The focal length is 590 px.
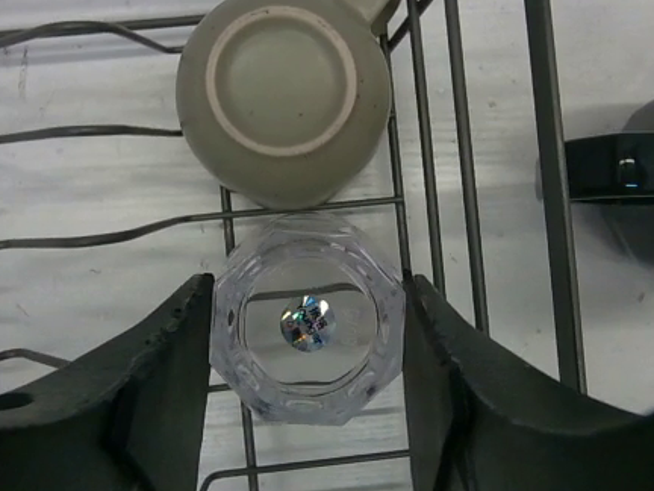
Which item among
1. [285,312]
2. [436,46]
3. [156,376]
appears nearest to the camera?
[156,376]

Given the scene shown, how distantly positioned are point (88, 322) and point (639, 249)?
205 millimetres

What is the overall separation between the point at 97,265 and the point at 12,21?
0.102 meters

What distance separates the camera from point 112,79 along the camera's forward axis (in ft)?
0.758

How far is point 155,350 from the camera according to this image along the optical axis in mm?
115

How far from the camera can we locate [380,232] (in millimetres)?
231

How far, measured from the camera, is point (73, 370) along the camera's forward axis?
0.105 meters

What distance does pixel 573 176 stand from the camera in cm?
14.2

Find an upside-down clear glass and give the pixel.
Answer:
(308,362)

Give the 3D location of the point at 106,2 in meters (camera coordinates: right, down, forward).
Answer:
(-0.087, -0.096, 0.230)

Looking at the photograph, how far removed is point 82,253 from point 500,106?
0.572 ft

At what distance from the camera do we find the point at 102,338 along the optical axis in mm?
233

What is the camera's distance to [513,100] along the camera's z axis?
0.231 meters

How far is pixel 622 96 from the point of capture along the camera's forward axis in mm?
231

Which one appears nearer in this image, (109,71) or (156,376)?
(156,376)

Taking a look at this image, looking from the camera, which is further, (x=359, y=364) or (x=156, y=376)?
(x=359, y=364)

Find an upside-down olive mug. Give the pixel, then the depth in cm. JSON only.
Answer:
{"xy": [286, 88], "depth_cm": 15.3}

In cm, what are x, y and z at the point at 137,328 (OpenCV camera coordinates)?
(-4.0, 1.8, 12.7)

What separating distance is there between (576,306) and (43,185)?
20.0cm

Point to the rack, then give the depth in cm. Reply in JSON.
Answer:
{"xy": [547, 128], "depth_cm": 12.1}
